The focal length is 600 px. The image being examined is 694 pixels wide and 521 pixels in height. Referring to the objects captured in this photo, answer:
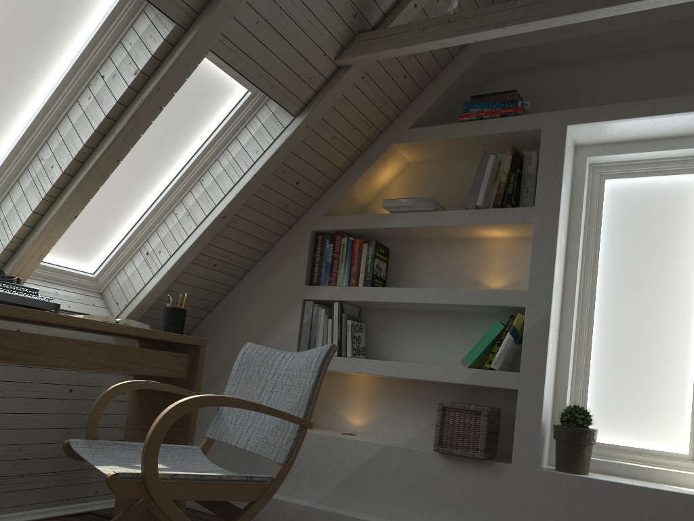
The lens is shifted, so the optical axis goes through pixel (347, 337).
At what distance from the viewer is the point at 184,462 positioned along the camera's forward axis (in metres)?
1.68

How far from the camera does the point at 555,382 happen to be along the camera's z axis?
241 cm

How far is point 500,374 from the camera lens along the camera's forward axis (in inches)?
91.3

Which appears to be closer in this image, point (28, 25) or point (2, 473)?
point (28, 25)

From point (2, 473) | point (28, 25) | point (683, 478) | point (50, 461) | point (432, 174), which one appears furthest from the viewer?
point (432, 174)

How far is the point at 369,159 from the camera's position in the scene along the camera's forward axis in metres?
2.73

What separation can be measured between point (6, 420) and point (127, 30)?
1.50 m

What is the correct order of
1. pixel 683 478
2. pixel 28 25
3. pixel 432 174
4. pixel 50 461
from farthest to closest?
pixel 432 174 > pixel 50 461 > pixel 683 478 > pixel 28 25

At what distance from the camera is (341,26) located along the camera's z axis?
2122mm

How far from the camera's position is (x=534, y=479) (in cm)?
221

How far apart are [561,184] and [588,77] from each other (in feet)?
1.85

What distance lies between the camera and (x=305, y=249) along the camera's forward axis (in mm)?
2839

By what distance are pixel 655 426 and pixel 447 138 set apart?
1455 millimetres

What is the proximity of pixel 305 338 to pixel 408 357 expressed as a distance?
488mm

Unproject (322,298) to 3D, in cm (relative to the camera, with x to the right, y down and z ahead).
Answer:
(-11, -18, 276)

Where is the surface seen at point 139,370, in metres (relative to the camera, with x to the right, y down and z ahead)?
(-0.78, 0.12, 2.23)

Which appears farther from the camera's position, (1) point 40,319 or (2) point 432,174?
(2) point 432,174

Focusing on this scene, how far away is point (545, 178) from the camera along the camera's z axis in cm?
233

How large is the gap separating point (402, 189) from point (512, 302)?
2.84 ft

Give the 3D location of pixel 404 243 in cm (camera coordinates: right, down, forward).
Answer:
(27, -45, 281)

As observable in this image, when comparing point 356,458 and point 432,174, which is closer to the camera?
point 356,458

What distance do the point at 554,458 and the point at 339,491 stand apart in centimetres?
91

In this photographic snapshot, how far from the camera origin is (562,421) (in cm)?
225
